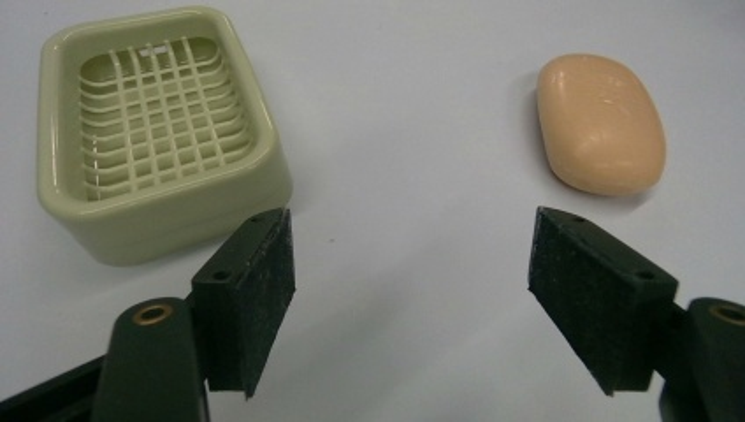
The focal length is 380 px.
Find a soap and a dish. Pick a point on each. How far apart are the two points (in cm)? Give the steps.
Soap: at (603, 123), depth ≈ 17.6 cm
Dish: at (159, 123), depth ≈ 17.1 cm
Offset across the image ≈ 20.4 cm
Depth offset = 17.6 − 17.1 = 0.5 cm
Distance = √(offset across the image² + depth offset²) = √(20.4² + 0.5²) = 20.4 cm
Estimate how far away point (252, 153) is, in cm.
14.5
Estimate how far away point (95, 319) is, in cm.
13.9
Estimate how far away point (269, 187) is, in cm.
15.3
